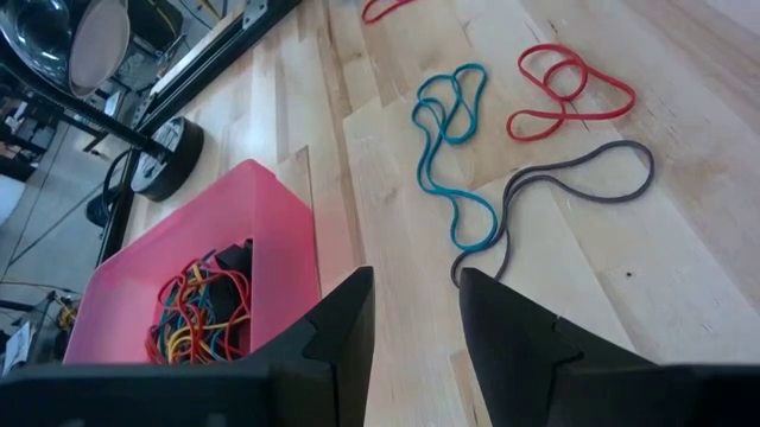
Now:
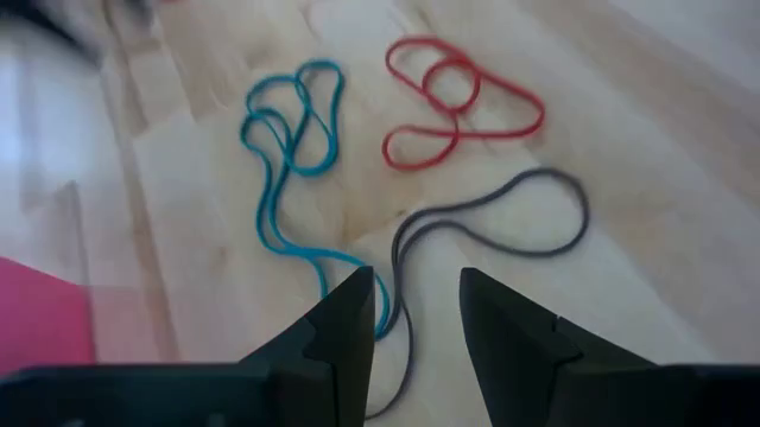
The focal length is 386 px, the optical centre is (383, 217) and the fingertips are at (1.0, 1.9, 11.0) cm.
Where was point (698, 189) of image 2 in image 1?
[753, 156]
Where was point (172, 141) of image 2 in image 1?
[367, 121]
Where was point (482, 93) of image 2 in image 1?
[588, 85]
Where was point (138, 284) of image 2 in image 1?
[342, 209]
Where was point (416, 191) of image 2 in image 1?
[527, 155]
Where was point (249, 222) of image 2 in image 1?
[413, 172]
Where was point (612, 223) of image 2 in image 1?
[671, 180]
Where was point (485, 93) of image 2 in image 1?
[590, 85]
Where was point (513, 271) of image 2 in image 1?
[588, 212]
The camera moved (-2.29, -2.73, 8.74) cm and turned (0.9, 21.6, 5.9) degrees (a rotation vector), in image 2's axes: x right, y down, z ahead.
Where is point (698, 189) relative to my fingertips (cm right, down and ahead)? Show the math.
Same point in image 1: (753, 156)
Lens distortion: small
With the camera's turn undone = (753, 156) rotated by (-0.9, -21.6, -5.9) degrees = (535, 152)
Parallax in x = 535 − 698 = -163 px
Pixels from centre = 535 − 383 = 152 px
Depth = (focal length × move right − pixels from centre × move ahead) / parallax = (386 × (-2.29) − 152 × 8.74) / (-163) = (-883.94 − 1328.48) / (-163) = -2212.42 / (-163) = 13.6 cm
Right of the camera ≈ 11.3 cm
Down from the camera ≈ -1.0 cm
Offset = (right, down, depth) − fingertips = (11.3, -1.0, 13.6) − (1.0, 1.9, 11.0) = (10.3, -2.9, 2.6) cm
Is that point where the fingertips would close? no
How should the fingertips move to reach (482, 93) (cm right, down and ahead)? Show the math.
Same point in image 1: (588, 85)
Lens distortion: small
With the camera's turn undone = (588, 85) rotated by (-0.9, -21.6, -5.9) degrees = (414, 94)
Parallax in x = 414 − 482 = -68 px
Pixels from centre = 414 − 383 = 31 px
Depth = (focal length × move right − pixels from centre × move ahead) / parallax = (386 × (-2.29) − 31 × 8.74) / (-68) = (-883.94 − 270.94) / (-68) = -1154.88 / (-68) = 17.0 cm
Right of the camera = (x − centre x) × depth / focal length = (482 − 383) × 17.0 / 386 = 4.4 cm
Down from the camera = (y − centre y) × depth / focal length = (93 − 217) × 17.0 / 386 = -5.5 cm
Offset = (right, down, depth) − fingertips = (4.4, -5.5, 17.0) − (1.0, 1.9, 11.0) = (3.4, -7.4, 6.0) cm
Is that point where the fingertips would close? no
